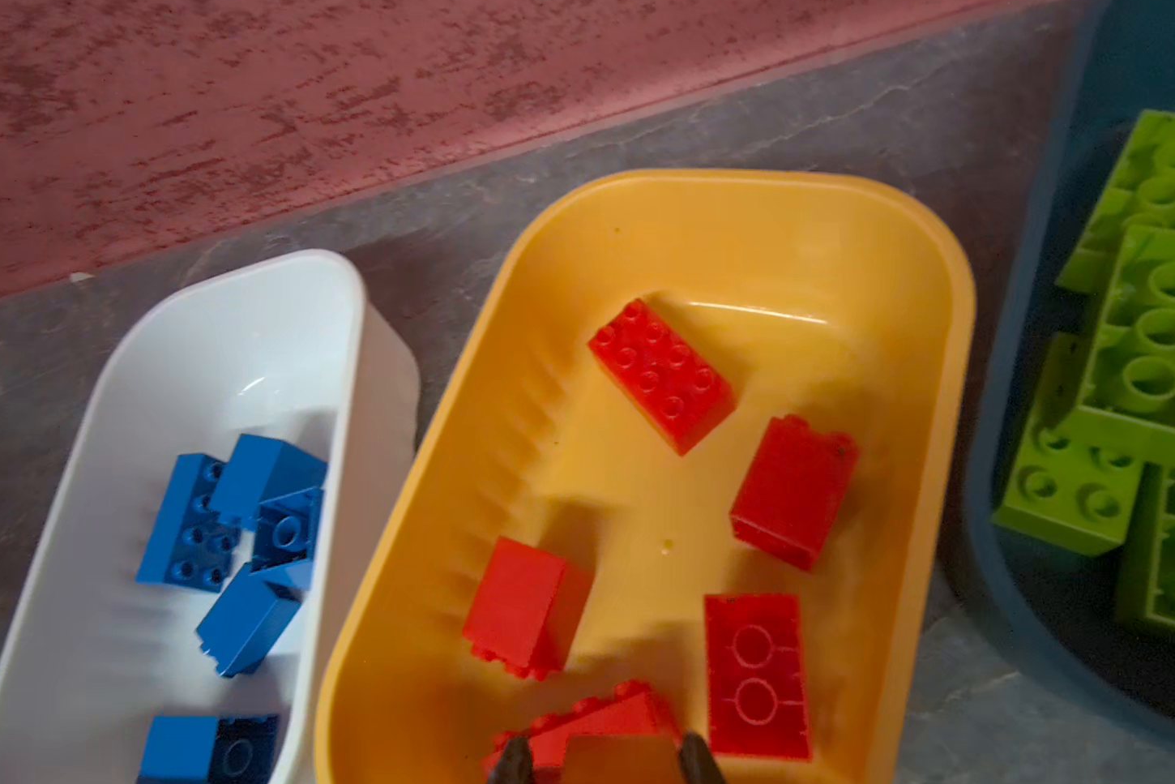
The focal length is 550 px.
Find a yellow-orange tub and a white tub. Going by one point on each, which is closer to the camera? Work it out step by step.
Yellow-orange tub: pixel (807, 276), depth ≈ 22.1 cm
White tub: pixel (272, 350), depth ≈ 31.9 cm
Depths: 22.1 < 31.9
Closer to the camera: yellow-orange tub
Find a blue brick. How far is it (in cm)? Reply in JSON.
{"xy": [191, 543], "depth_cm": 27.3}
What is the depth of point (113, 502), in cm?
27.5
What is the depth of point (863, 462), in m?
0.21
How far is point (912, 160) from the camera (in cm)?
25.6
